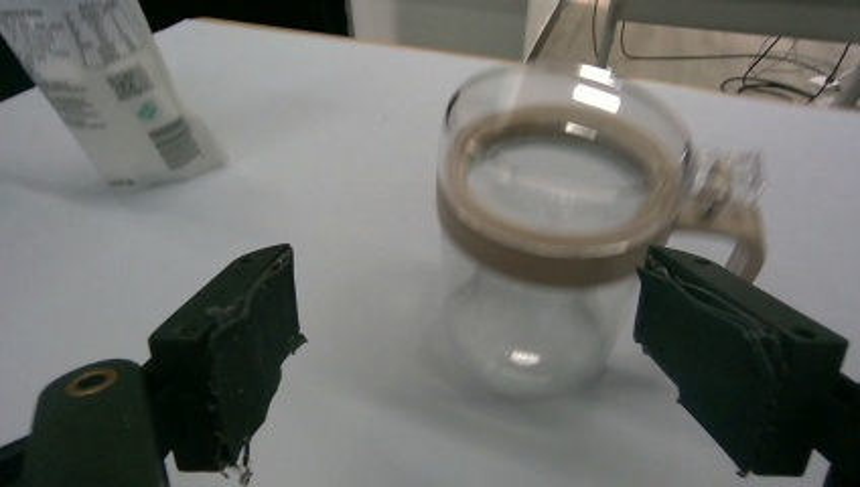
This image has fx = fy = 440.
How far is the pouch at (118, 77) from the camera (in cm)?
25.4
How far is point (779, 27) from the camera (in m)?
1.341
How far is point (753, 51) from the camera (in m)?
1.805
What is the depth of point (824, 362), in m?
0.062
